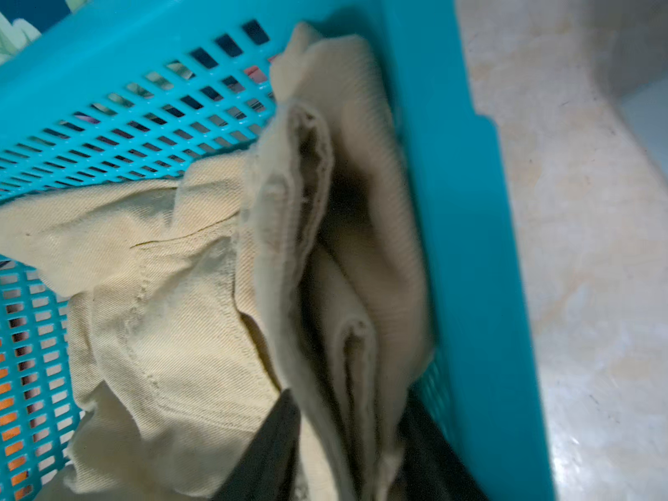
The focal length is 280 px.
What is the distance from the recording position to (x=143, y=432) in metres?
0.185

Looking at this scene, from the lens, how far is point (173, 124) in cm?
12.1

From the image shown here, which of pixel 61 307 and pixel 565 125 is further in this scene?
pixel 61 307

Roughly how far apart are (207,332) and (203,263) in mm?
34

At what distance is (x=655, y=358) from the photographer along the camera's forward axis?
13.5 cm

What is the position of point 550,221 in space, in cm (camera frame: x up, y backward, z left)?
(1.4, -14.3, -11.0)

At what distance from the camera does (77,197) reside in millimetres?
166

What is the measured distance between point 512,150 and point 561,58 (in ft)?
0.143

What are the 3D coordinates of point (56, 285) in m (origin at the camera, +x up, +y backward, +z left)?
(-0.022, -0.189, 0.188)

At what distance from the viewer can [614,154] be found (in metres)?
0.133

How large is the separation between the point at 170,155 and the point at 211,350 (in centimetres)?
9.9

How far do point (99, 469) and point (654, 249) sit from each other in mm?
337

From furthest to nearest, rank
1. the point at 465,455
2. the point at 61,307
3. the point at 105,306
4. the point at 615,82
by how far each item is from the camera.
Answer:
1. the point at 61,307
2. the point at 105,306
3. the point at 615,82
4. the point at 465,455

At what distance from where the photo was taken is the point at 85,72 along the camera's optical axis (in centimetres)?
9.0

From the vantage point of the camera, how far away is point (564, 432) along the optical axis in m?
0.150

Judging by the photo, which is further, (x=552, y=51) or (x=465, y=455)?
(x=552, y=51)

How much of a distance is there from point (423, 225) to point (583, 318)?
13.7cm

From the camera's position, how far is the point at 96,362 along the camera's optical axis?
19.2 centimetres

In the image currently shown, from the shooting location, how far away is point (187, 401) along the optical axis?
16.9 centimetres

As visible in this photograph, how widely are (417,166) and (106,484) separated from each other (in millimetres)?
259

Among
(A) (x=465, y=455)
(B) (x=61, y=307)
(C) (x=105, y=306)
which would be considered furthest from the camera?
(B) (x=61, y=307)

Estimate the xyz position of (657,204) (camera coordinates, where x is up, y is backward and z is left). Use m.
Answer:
(0.020, -0.130, -0.150)

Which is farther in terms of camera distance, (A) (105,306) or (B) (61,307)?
(B) (61,307)
